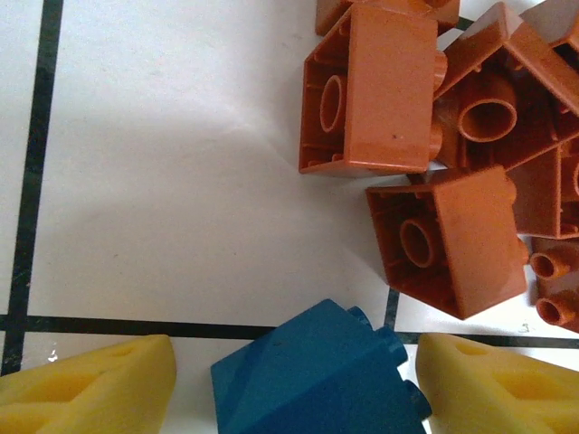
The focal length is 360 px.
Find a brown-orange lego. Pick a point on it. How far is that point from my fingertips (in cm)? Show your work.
Where the fingertips would meet: pixel (293, 349), depth ≈ 9.4 cm
Brown-orange lego: pixel (453, 252), depth ≈ 7.8 cm
Ahead = object depth - fingertip depth = 7.8 - 9.4 = -1.6 cm
Right of the fingertips ≈ 3.5 cm
Down from the fingertips ≈ -2.7 cm
Distance = √(ahead² + right² + down²) = √((-1.6)² + 3.5² + (-2.7)²) = 4.7 cm
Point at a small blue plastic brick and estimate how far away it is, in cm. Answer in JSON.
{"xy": [320, 375], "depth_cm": 7.8}
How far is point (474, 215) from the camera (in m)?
0.08
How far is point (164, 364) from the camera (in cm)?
8.8
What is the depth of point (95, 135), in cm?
8.5
